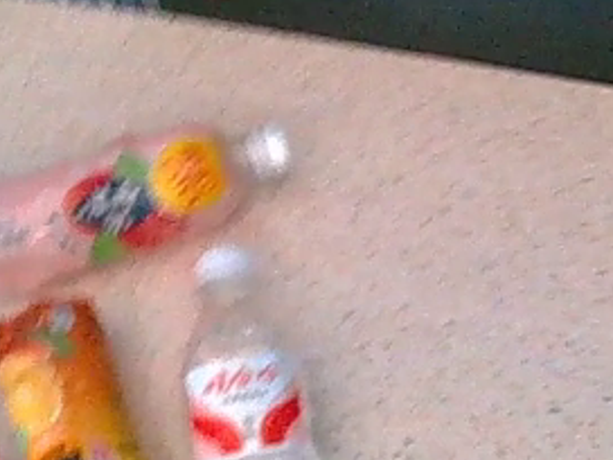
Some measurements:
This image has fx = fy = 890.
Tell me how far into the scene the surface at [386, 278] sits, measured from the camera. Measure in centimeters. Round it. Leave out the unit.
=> 51
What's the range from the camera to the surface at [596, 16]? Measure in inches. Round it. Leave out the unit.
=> 20
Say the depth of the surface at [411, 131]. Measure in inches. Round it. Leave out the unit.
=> 22
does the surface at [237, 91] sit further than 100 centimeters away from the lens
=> no
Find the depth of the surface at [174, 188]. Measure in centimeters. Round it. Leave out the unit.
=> 49
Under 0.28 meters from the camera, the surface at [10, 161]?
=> no
